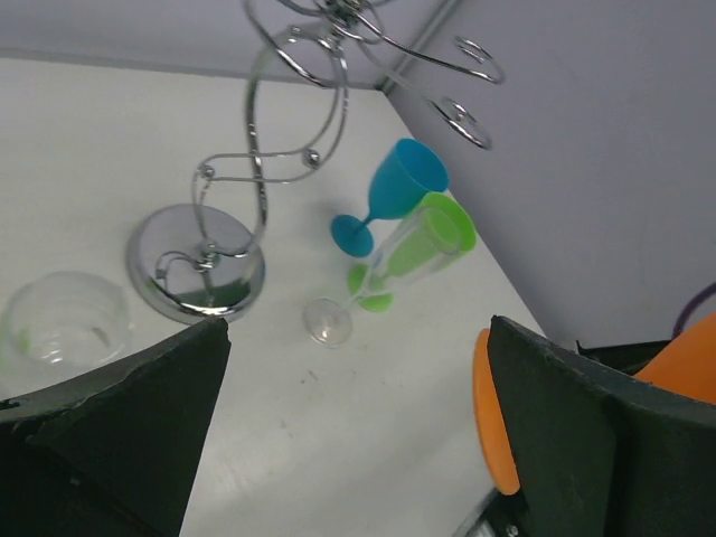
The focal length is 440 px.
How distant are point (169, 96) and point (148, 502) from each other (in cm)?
61.1

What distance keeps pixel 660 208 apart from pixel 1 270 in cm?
83.5

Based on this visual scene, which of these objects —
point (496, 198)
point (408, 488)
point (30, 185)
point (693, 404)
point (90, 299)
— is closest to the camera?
point (693, 404)

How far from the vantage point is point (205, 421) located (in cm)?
12.7

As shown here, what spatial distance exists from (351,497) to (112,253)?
0.350m

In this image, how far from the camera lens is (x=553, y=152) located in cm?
76.2

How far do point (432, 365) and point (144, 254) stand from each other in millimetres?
390

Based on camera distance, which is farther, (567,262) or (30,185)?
(567,262)

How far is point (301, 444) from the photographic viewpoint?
0.450 meters

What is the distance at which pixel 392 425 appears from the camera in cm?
52.4

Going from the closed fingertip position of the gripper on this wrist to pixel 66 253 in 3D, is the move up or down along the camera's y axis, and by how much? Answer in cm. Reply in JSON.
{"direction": "up", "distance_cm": 3.7}

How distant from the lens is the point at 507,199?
84.0 cm

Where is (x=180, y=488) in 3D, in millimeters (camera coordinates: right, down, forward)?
(-45, 55, 111)

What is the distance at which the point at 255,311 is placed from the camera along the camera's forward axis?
500mm

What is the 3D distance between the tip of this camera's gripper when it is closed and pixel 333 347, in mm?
393

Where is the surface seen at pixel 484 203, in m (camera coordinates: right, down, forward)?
(0.252, -0.139, 0.874)

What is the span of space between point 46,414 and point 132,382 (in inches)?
0.84

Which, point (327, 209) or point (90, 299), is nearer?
point (90, 299)

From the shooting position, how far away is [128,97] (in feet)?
1.801

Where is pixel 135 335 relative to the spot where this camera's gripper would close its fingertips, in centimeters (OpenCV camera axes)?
(-21.2, 4.1, 26.5)

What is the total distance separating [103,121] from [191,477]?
0.526 meters

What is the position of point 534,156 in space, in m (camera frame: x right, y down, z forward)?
(0.317, -0.211, 0.787)

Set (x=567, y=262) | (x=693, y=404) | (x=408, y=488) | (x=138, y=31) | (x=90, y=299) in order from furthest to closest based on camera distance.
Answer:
(x=567, y=262)
(x=138, y=31)
(x=408, y=488)
(x=90, y=299)
(x=693, y=404)

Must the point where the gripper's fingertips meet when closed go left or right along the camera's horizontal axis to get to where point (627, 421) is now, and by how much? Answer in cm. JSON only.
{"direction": "right", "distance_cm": 4.4}

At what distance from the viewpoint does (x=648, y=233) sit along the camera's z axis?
27.11 inches

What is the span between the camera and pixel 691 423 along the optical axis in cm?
6.0

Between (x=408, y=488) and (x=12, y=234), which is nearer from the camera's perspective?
(x=12, y=234)
